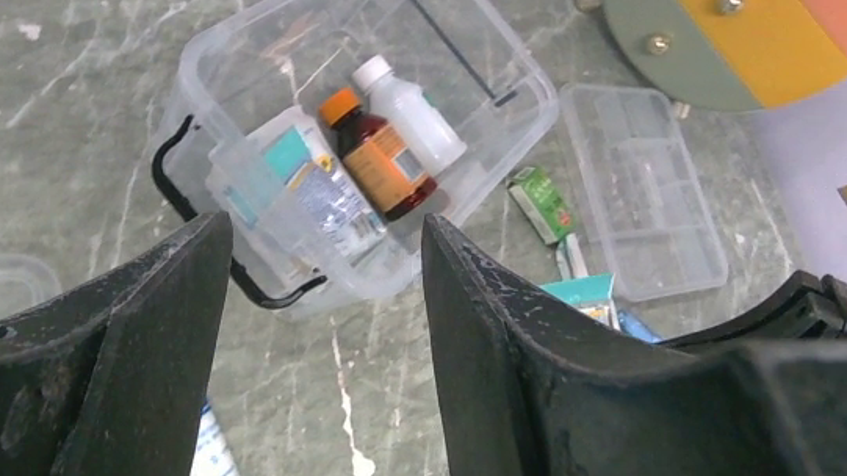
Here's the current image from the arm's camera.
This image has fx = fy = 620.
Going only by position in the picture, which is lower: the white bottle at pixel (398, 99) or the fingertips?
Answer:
The fingertips are lower in the picture.
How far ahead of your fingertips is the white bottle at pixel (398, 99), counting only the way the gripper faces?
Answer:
About 24.4 centimetres, forward only.
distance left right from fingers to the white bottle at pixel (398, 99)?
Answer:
For the white bottle at pixel (398, 99): 3.2 centimetres to the right.
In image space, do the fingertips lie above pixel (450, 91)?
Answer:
No.
